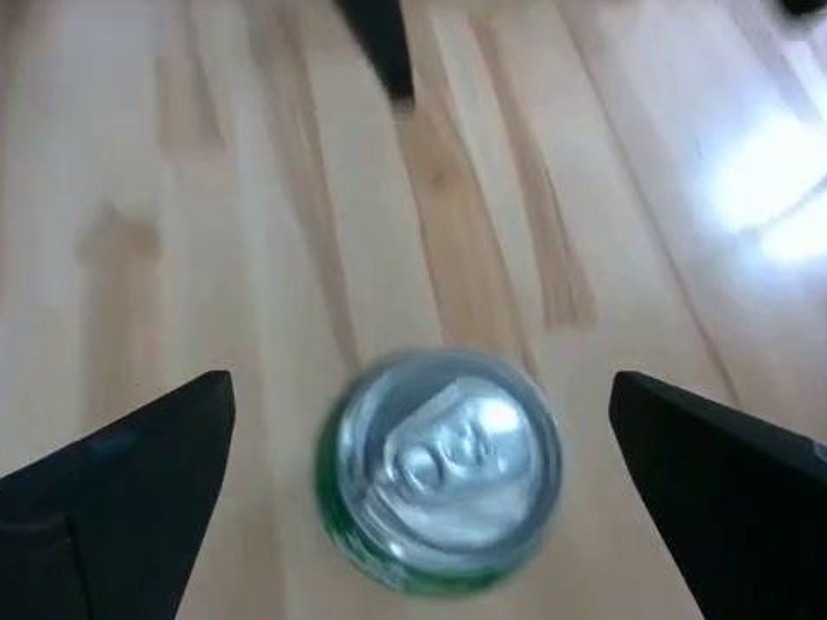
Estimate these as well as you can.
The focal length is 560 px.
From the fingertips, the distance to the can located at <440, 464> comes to 0.03 m.
